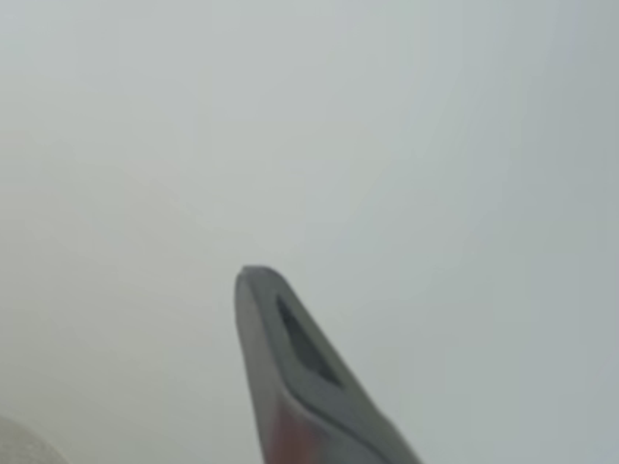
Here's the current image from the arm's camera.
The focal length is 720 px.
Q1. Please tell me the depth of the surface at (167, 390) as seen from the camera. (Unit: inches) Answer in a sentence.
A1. From the viewpoint of this photo, the surface at (167, 390) is 20.3 inches away.

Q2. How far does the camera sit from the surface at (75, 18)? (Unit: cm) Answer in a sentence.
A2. From where the picture was taken, the surface at (75, 18) is about 36.5 centimeters away.

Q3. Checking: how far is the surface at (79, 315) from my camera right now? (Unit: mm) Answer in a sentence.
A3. The camera sees the surface at (79, 315) at a depth of 457 millimeters.

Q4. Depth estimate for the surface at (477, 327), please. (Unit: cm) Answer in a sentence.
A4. The depth of the surface at (477, 327) is 58.6 centimeters.

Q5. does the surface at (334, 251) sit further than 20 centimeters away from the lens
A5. Yes.

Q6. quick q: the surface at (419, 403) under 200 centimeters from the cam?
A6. Yes.

